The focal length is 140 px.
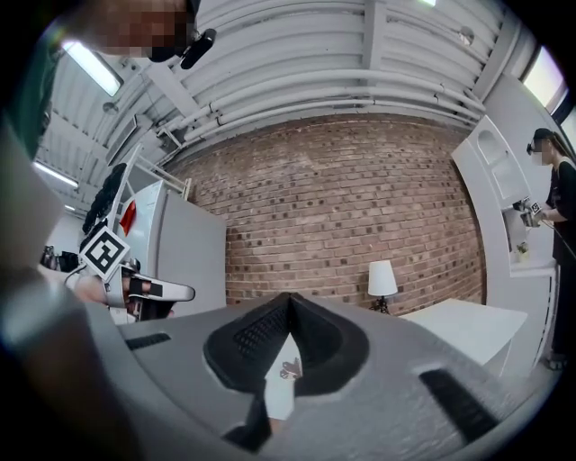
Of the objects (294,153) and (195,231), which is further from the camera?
(294,153)

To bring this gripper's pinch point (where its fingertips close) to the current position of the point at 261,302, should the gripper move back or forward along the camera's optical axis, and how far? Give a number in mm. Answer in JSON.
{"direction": "back", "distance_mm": 19}

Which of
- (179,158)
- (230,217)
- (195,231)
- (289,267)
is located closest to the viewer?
(195,231)

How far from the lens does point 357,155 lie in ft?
3.143

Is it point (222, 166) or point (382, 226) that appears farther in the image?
point (222, 166)

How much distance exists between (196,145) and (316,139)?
5.139ft

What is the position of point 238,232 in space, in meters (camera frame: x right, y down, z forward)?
(-0.401, 0.049, 0.995)

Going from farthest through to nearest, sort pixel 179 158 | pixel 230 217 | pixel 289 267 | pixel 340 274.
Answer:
pixel 179 158
pixel 230 217
pixel 289 267
pixel 340 274

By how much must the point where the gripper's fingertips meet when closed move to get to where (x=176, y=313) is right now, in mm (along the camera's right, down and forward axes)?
(-507, 343, 335)

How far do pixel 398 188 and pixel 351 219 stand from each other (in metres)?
0.458

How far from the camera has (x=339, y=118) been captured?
1.097 meters

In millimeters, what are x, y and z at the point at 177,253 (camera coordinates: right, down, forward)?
(-525, 126, 518)

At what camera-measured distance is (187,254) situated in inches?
22.74

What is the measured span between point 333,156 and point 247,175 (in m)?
0.738

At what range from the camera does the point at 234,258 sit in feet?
3.117

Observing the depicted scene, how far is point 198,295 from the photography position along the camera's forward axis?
59.7 centimetres

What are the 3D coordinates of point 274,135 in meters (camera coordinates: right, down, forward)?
(-0.154, -0.895, 1.184)

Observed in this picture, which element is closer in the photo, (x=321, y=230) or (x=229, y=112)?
(x=321, y=230)

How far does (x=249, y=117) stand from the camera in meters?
1.067

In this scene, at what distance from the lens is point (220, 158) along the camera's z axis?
1258 mm

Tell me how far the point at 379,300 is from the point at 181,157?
2.619 metres

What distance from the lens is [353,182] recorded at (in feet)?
2.993

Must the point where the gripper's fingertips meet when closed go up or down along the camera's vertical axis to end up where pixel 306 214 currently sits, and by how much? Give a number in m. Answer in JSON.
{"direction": "up", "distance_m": 0.133}

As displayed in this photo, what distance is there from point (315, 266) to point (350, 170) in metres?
0.751

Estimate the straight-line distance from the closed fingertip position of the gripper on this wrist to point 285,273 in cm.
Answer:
79.0

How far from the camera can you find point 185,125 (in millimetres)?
1003

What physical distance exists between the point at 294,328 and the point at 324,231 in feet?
2.654
